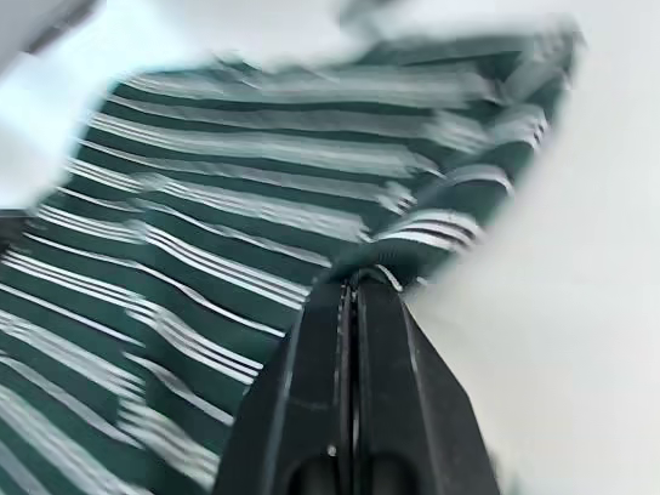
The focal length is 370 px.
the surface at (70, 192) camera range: 28 cm
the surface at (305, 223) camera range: 17 cm
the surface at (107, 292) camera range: 20 cm
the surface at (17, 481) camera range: 16 cm
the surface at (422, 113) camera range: 17 cm
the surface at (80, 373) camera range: 18 cm
